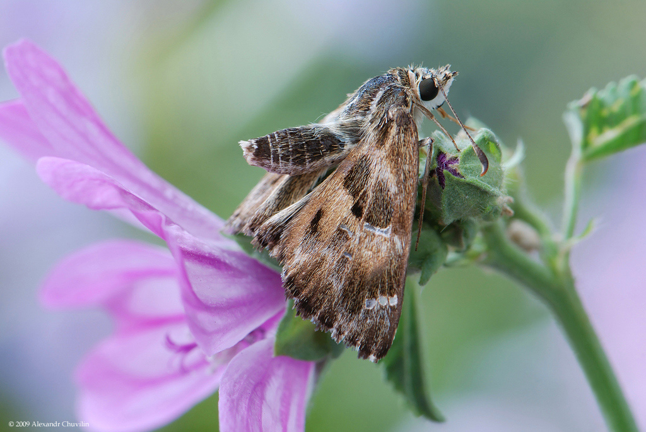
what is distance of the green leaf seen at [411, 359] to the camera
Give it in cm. 5.6 centimetres.
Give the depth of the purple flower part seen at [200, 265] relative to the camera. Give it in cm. It's about 4.7 centimetres away.
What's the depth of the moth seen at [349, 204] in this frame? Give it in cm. About 4.6 centimetres from the camera.
